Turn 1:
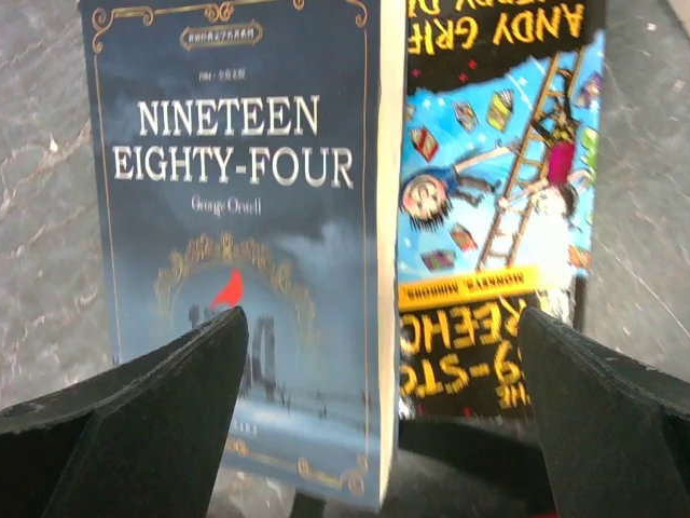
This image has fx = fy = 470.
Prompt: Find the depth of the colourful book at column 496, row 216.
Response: approximately 192 mm

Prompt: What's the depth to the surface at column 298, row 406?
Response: approximately 203 mm

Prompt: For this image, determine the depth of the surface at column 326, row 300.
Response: approximately 188 mm

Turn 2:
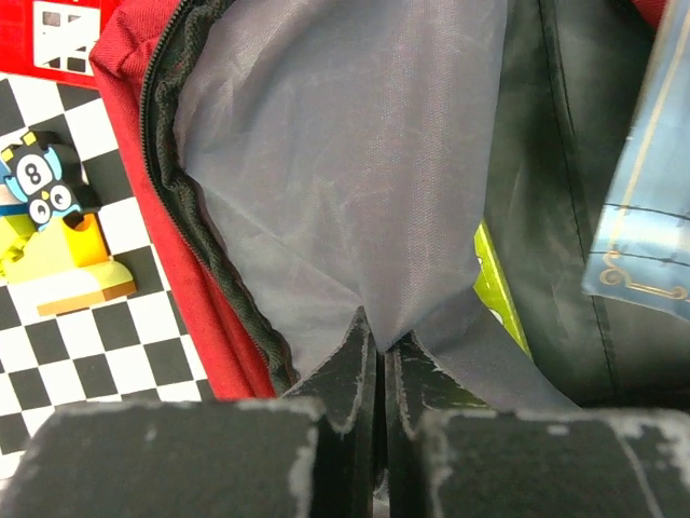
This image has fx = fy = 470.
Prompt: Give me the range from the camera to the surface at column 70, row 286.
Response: approximately 355 mm

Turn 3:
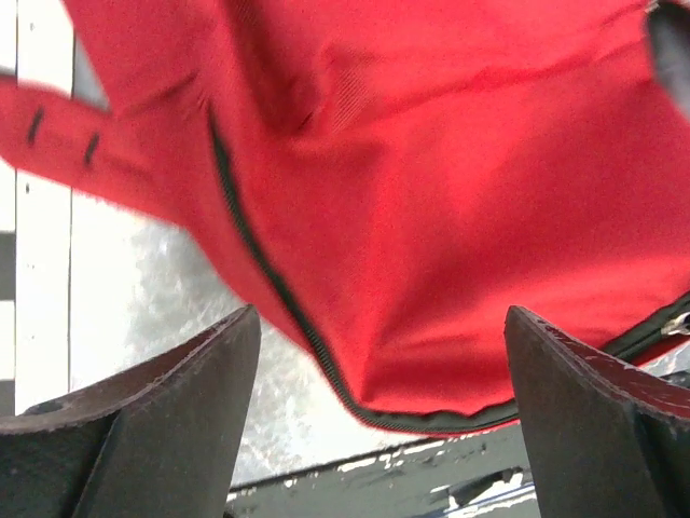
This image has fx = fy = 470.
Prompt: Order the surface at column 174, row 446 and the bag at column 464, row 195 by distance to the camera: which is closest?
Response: the surface at column 174, row 446

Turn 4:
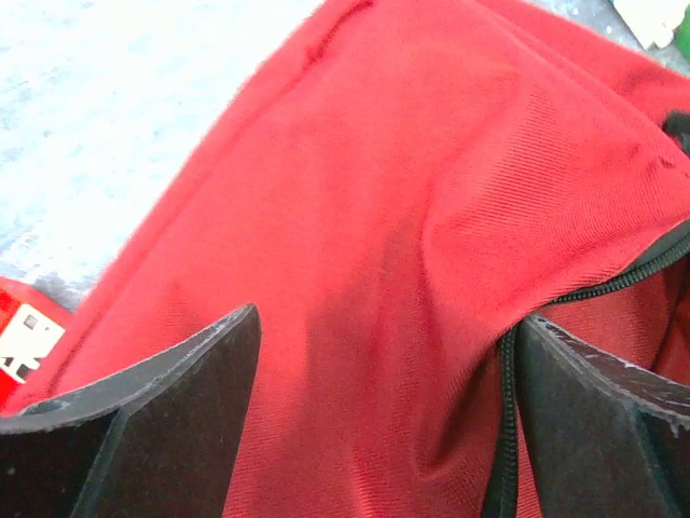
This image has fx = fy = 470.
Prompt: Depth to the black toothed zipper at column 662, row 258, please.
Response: approximately 139 mm

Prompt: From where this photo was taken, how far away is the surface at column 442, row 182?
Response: approximately 163 mm

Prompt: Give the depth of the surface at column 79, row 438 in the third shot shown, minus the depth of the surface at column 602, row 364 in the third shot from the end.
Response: -193 mm

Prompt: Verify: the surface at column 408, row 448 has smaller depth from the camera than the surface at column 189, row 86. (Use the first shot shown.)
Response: no

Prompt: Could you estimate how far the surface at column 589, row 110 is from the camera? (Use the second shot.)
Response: approximately 229 mm

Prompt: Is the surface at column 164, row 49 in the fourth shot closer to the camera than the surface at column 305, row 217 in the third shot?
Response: no

